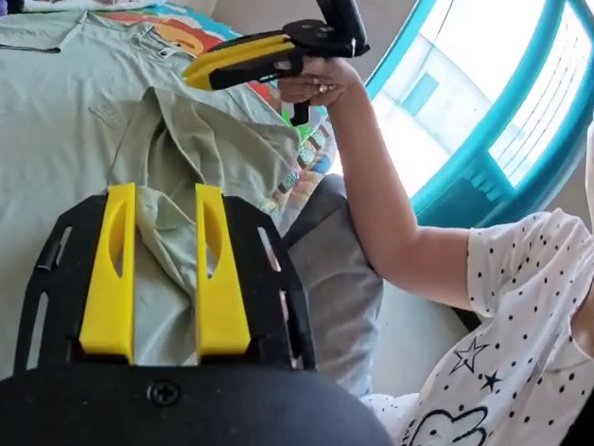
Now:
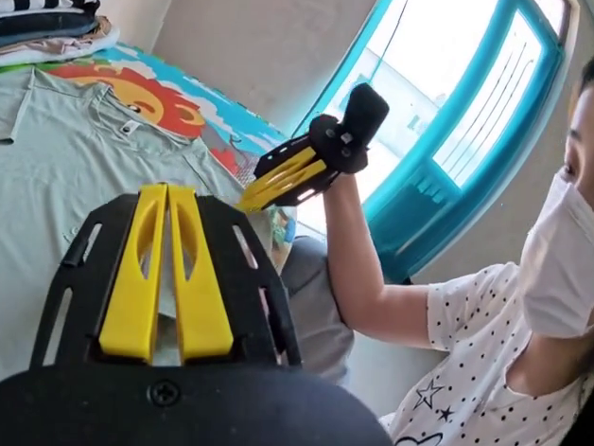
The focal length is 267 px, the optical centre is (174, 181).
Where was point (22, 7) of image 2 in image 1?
out of view
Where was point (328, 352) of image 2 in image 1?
[350, 301]
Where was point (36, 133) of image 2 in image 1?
[81, 49]
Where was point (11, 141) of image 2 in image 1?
[59, 50]
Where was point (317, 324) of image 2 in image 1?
[336, 264]
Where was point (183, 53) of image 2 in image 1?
[238, 25]
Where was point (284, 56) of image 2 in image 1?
hidden
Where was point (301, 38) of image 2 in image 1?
hidden
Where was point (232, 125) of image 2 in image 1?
hidden
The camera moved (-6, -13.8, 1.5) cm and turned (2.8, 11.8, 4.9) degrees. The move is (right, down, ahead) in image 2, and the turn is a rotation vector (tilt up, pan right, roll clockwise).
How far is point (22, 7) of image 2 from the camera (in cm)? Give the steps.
Same point in image 1: out of view, so can't triangulate
Depth ≈ 49.3 cm
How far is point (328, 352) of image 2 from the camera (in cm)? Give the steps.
Same point in image 1: (350, 301)
Lens distortion: too large to triangulate
Depth ≈ 41.3 cm
